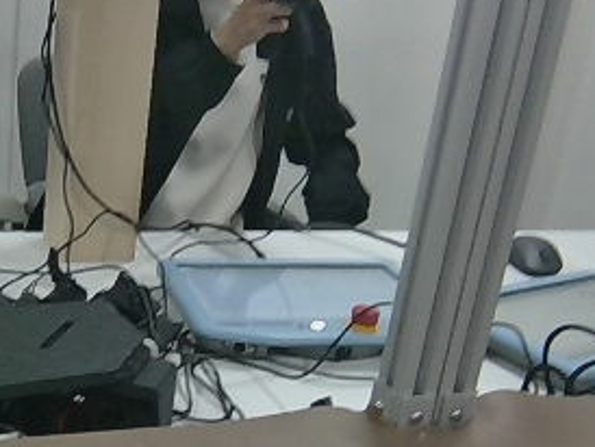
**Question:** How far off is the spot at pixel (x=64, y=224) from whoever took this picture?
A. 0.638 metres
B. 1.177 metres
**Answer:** B

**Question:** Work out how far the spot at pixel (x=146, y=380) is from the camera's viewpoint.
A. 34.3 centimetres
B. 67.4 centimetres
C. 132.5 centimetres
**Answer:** B

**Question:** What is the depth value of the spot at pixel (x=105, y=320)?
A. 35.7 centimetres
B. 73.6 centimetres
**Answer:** B

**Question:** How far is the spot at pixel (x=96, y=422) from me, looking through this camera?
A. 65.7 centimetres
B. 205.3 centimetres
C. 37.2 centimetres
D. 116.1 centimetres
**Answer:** A

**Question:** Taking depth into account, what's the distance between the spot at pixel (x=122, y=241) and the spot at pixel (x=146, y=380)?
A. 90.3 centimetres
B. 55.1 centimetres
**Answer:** B

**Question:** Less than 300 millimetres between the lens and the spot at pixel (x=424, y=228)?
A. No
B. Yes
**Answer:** A

